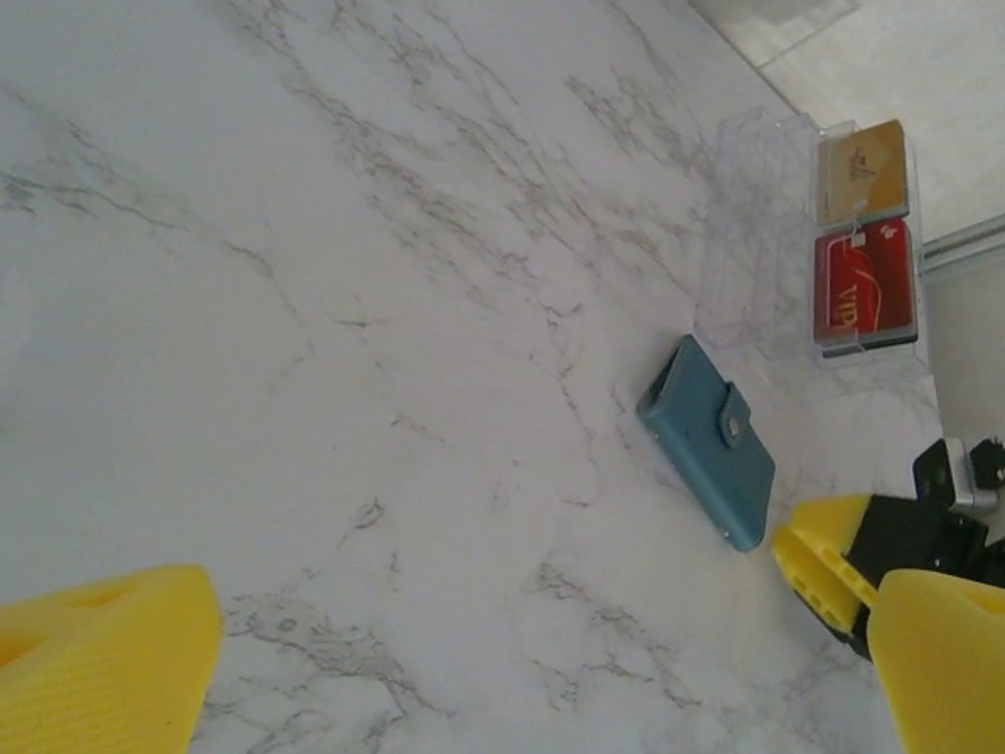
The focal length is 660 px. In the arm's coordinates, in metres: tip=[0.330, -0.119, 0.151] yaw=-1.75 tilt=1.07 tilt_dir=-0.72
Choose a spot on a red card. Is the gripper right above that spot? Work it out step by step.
Red card: at (864, 282)
Spot straight below the gripper: (217, 612)
Offset right in the image ≈ 0.321 m
Offset up in the image ≈ 0.201 m
Image right, in the arm's axes = (cos(yaw), sin(yaw)) = (cos(-1.75), sin(-1.75)) = (-0.178, -0.984)
Image up, in the arm's axes = (-sin(yaw), cos(yaw)) = (0.984, -0.178)
Move = offset right * image right + offset up * image up = 0.321 * (-0.178, -0.984) + 0.201 * (0.984, -0.178) = (0.141, -0.352) m
Target = tip + move = (0.330, -0.119) + (0.141, -0.352) = (0.471, -0.471) m
Distance to move = sqrt(0.141^2 + (-0.352)^2) = 0.379 m
Lined up (within 0.02 m)? 0.379 >= 0.02, so no
